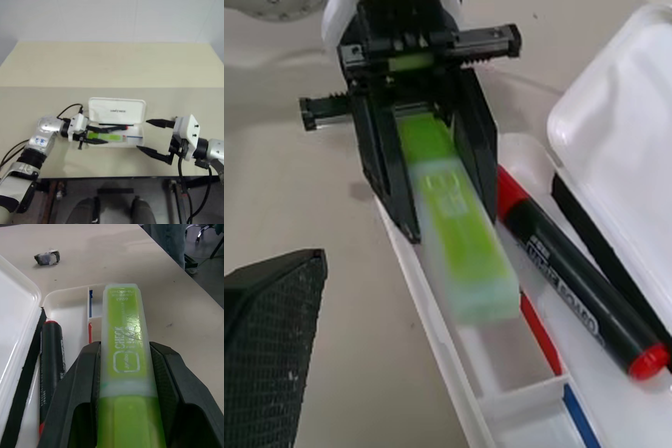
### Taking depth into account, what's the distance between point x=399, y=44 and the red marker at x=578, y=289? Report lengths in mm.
122

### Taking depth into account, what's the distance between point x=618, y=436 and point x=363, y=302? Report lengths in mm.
114

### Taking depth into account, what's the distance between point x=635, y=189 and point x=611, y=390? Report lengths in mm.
92

